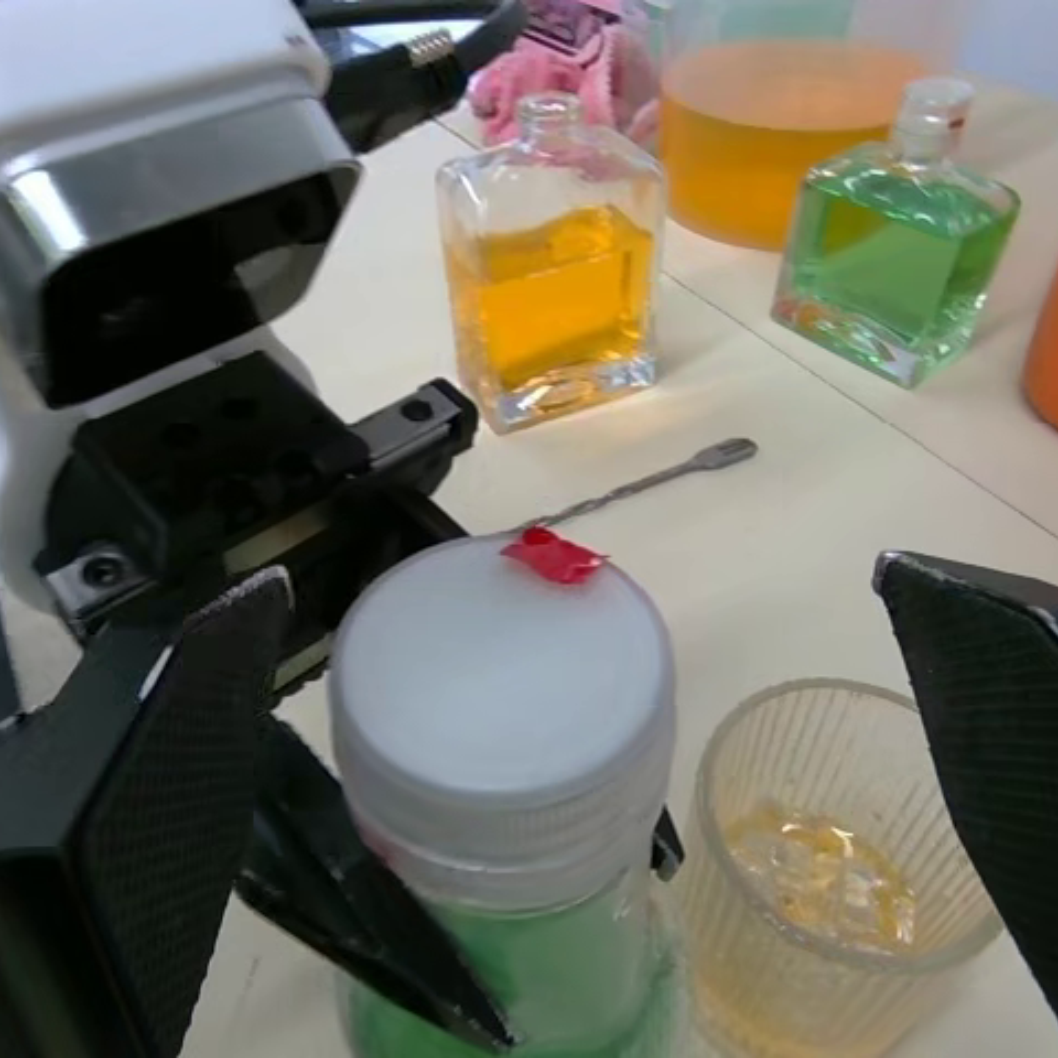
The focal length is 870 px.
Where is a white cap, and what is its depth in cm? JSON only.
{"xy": [503, 706], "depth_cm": 9.5}
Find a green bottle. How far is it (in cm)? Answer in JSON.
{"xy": [900, 232], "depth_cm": 40.6}
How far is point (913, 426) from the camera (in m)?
0.416
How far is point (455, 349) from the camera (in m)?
0.437
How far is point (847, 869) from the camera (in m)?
0.221
